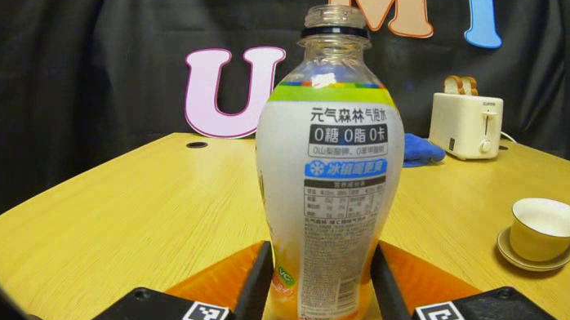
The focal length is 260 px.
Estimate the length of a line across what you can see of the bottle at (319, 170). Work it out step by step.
Real size ≈ 5.6 cm
Edge pixels: (258, 170), (400, 170)
Apparent size = 400 - 258 = 142 px
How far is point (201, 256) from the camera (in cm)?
18.4
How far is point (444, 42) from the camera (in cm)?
74.5
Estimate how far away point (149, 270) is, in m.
0.150
